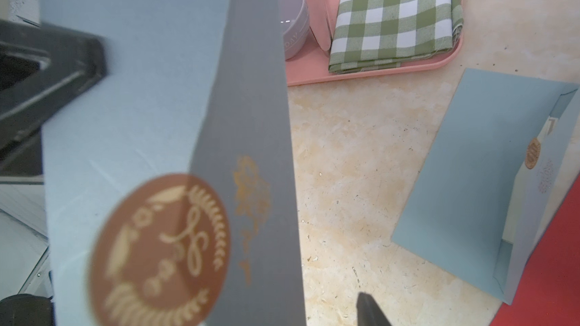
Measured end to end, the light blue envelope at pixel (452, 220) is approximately 0.21 m.
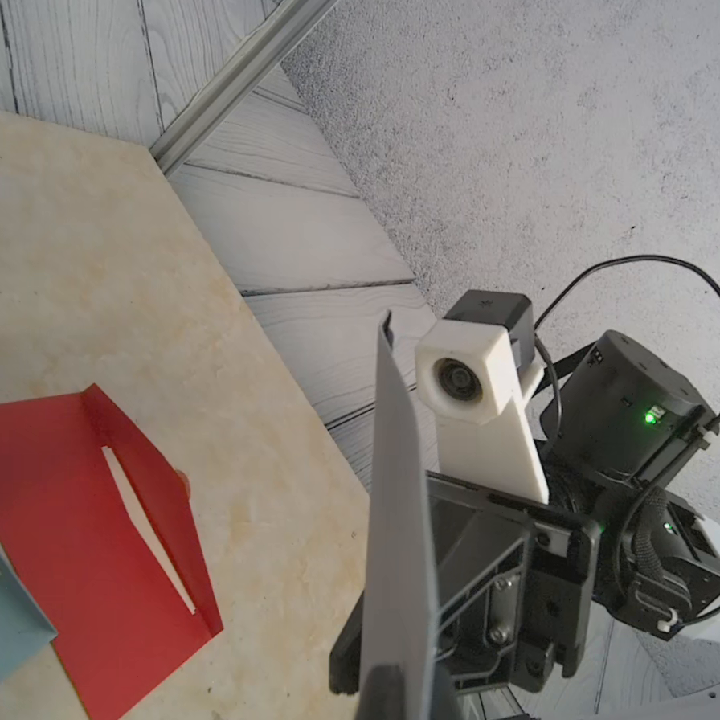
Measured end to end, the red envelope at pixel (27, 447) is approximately 0.22 m.
